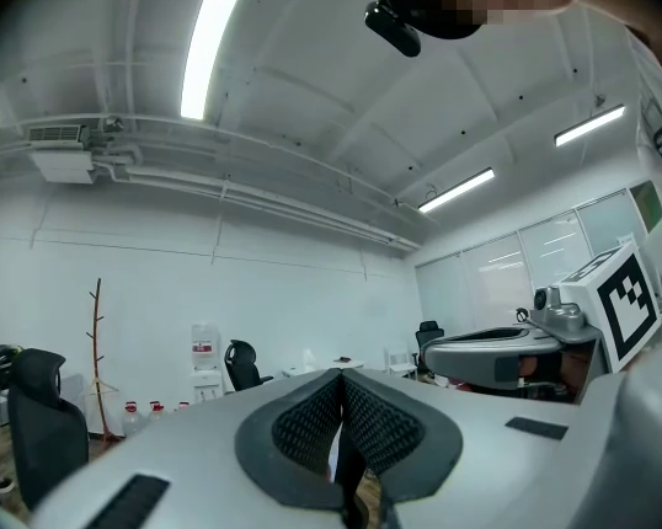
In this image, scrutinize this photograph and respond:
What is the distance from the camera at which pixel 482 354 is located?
0.309 ft

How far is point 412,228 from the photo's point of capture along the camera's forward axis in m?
4.032

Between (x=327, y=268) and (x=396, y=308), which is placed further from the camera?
(x=396, y=308)

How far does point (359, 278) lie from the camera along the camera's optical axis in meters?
3.120

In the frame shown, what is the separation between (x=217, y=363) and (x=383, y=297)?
275.6 cm

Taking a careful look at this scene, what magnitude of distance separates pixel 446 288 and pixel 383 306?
1297 mm

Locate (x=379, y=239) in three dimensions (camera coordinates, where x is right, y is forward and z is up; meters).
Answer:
(0.846, 3.170, 0.448)

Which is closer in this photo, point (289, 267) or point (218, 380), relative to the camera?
point (218, 380)

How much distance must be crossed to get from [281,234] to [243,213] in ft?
1.928

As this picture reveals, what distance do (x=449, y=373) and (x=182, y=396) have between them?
2.301 m

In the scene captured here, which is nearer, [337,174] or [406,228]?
[337,174]

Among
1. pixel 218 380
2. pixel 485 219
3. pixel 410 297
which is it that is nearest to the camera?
pixel 218 380

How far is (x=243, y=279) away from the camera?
6.810ft

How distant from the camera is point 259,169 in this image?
95.49 inches

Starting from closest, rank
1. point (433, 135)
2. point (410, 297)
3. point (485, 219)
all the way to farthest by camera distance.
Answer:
point (433, 135) → point (485, 219) → point (410, 297)

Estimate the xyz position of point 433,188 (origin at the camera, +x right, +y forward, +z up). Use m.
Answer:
(1.915, 3.112, 1.454)

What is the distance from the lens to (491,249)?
2.540 metres

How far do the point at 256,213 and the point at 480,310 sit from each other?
12.629 ft

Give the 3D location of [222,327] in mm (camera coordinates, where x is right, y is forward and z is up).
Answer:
(-1179, 1772, -668)

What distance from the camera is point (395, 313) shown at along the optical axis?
3.330 metres

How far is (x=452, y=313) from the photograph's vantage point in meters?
2.986

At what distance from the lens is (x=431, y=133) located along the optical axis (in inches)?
86.62

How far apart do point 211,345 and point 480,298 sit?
3.875m
